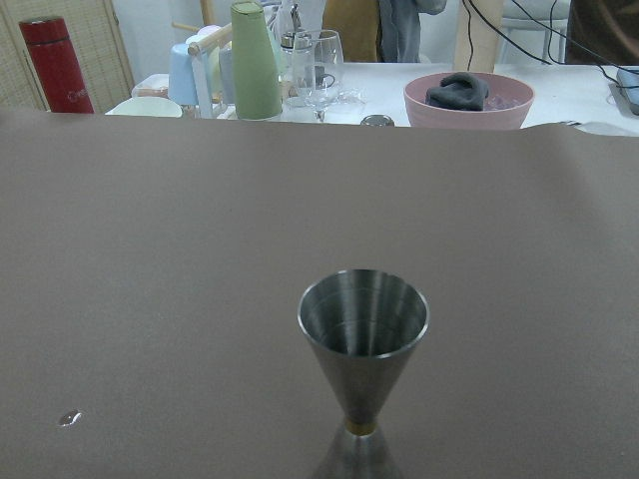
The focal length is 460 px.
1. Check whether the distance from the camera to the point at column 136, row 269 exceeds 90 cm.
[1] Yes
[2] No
[2] No
